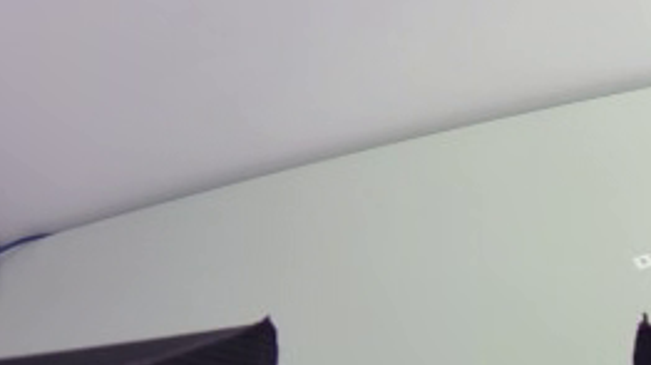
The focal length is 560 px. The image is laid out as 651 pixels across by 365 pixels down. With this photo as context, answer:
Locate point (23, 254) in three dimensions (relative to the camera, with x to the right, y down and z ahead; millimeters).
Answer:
(-423, 93, 695)

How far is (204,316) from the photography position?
0.549 metres

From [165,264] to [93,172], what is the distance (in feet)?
0.517

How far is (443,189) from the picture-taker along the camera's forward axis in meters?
0.606

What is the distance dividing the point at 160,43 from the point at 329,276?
30.0 cm

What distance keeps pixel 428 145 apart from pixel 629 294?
30.4 centimetres

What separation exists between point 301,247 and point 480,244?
185mm

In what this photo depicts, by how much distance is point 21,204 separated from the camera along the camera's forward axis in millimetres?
680

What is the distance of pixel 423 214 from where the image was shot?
0.586 metres

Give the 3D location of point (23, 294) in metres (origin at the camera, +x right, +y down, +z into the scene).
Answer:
(-0.393, 0.135, 0.638)

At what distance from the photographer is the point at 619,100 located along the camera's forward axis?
0.656 m

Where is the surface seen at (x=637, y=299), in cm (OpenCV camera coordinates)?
(27.7, 10.7, 44.3)

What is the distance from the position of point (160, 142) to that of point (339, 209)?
229 mm

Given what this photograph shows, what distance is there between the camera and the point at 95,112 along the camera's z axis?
61.3 cm

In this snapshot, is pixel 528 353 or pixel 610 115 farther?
pixel 610 115

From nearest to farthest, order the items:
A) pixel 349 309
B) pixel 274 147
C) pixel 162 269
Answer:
pixel 349 309 < pixel 162 269 < pixel 274 147

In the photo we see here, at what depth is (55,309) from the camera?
0.605 metres

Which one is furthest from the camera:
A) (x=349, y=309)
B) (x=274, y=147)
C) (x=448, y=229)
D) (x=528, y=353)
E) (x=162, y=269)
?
(x=274, y=147)

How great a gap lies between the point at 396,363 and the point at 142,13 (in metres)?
0.420

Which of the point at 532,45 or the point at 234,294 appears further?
the point at 532,45

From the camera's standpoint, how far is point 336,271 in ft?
1.820

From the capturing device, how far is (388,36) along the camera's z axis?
1.971ft

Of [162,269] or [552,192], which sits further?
[162,269]
